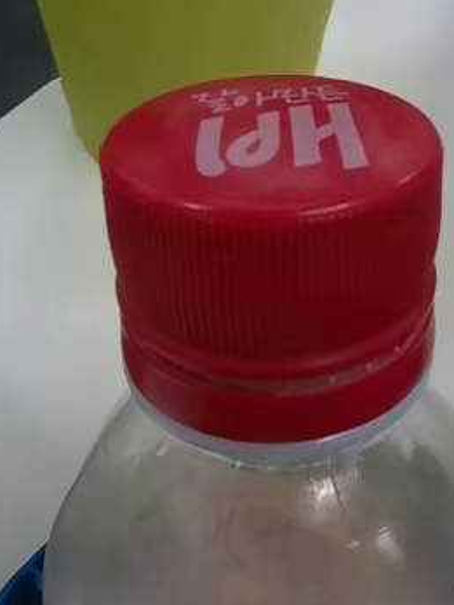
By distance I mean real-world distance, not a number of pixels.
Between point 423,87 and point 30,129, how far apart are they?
0.299 meters

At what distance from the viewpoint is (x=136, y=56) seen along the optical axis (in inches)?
14.23

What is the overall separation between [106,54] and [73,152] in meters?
0.114

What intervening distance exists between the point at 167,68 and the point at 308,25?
0.084 metres

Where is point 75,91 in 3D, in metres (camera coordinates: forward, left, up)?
(0.418, 0.089, 0.126)

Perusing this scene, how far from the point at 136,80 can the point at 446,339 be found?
226 millimetres

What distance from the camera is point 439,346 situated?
0.385 m

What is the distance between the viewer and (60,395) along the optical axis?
361 millimetres

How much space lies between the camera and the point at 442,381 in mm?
371

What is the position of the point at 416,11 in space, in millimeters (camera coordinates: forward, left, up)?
(599, -170, 262)

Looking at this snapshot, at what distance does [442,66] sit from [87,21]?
1.053ft

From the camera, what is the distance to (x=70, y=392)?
36.3 centimetres

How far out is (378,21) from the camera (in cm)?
58.6

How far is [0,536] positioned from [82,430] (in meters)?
0.061

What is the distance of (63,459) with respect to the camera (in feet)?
1.116

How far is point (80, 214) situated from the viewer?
0.437 meters

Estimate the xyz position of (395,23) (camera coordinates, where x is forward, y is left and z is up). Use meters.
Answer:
(0.586, -0.148, 0.244)

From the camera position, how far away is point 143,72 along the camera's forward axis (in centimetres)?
37.0
